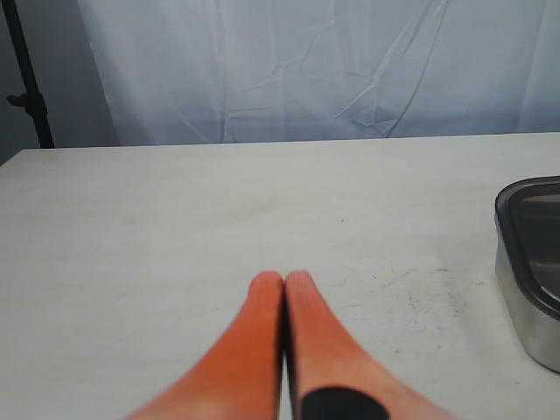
<question>Which way should the end effector shift to line up with the lunch box at (529, 263), left or right?</question>
<answer>right</answer>
<question>Depth to the lunch box at (529, 263), please. I need it in inches.</question>
<answer>12.5</answer>
